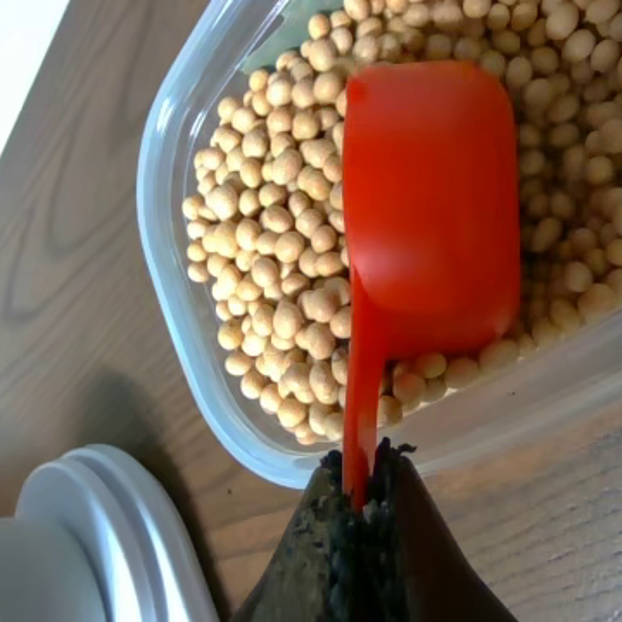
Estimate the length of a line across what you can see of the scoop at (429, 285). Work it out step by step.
Physical span ≈ 3.1 cm
Endpoints: (351, 285), (519, 285)
Span in pixels = 519 − 351 = 168 px
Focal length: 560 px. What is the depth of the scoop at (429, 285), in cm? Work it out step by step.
Depth = focal length × physical span ÷ span in pixels = 560 × 3.1 ÷ 168 = 10.3 cm
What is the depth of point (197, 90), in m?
0.15
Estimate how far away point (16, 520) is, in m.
0.26
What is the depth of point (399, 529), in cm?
6.8
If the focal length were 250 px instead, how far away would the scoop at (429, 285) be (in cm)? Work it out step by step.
Depth = focal length × physical span ÷ span in pixels = 250 × 3.1 ÷ 168 = 4.6 cm
